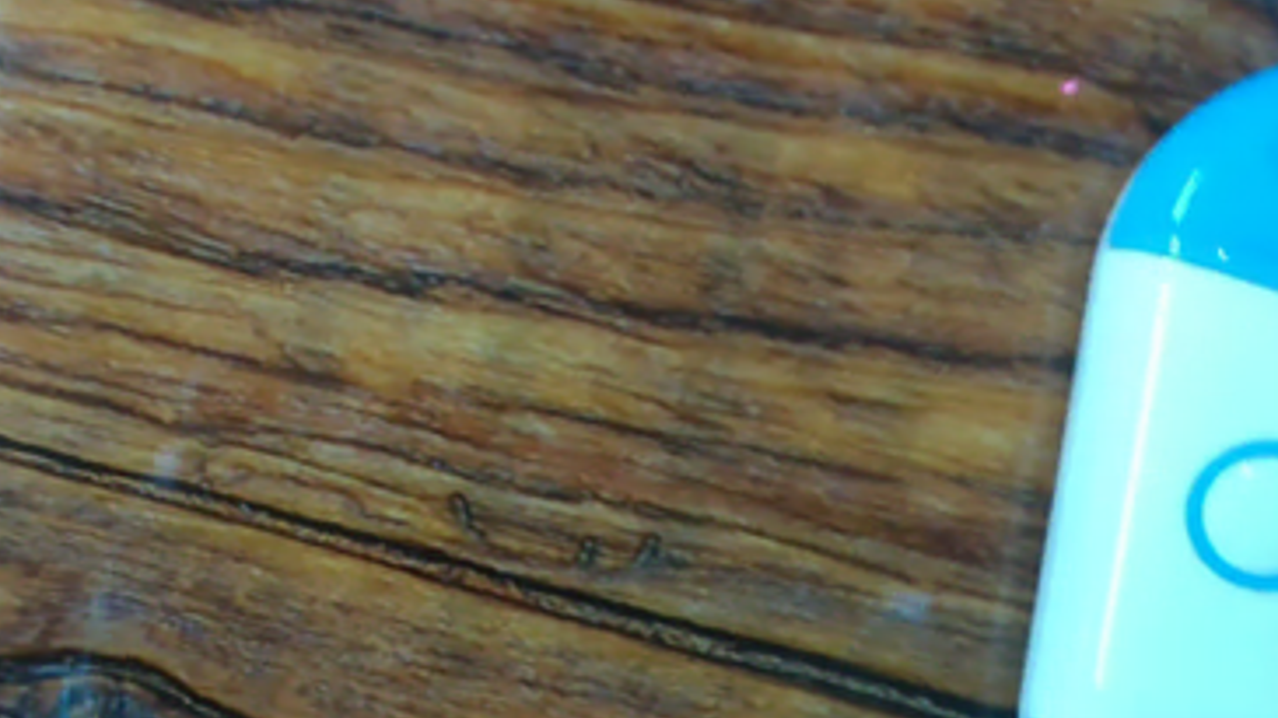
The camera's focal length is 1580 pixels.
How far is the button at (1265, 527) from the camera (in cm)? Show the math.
Actual span ≈ 2.6 cm
Edges: (1265, 443), (1265, 590)
Span in the image = 590 − 443 = 147 px
Depth = focal length × actual span ÷ span in the image = 1580 × 2.6 ÷ 147 = 27.9 cm
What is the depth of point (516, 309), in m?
0.309
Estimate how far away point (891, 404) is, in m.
0.310
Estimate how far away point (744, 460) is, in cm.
31.1
